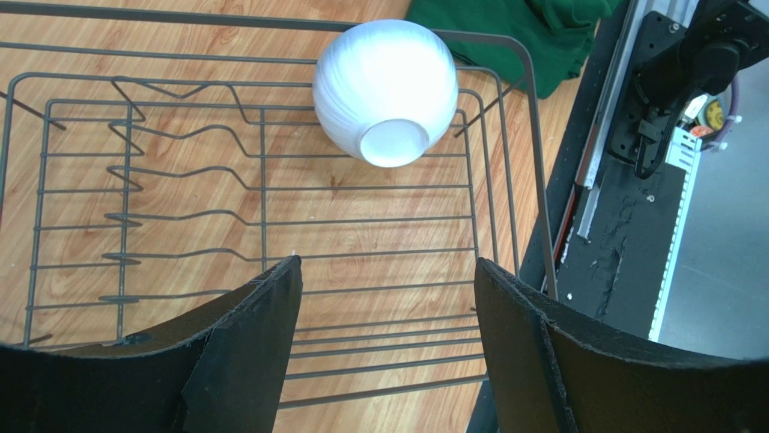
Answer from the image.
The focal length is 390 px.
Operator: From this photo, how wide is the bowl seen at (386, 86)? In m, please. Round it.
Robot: 0.11 m, roughly.
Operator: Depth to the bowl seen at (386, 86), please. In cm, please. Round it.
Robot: I'd estimate 27 cm.
